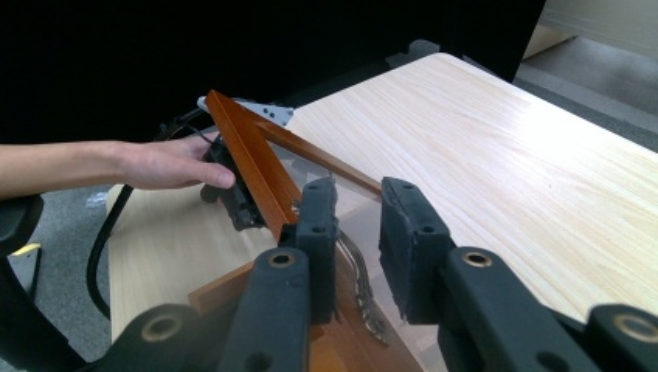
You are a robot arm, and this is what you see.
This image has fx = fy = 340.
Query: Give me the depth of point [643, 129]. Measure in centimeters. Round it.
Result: Estimated at 132 cm.
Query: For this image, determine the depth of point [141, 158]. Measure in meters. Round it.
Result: I'd say 0.33 m.
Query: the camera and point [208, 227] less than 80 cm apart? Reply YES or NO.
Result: YES
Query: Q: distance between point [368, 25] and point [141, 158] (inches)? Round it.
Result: Roughly 47 in in a straight line.
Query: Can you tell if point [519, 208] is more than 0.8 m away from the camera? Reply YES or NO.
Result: NO
